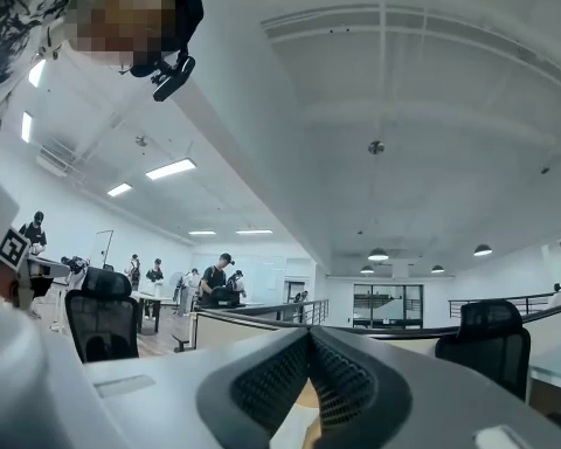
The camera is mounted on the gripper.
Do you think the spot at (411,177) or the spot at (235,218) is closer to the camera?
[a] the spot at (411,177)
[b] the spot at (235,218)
a
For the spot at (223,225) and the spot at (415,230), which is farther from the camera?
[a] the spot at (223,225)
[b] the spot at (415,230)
a
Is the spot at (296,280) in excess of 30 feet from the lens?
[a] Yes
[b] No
b
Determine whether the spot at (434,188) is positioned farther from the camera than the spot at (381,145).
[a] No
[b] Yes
b
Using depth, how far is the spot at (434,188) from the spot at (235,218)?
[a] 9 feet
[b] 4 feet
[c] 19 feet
c
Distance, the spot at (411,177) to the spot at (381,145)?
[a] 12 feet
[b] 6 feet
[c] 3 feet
b
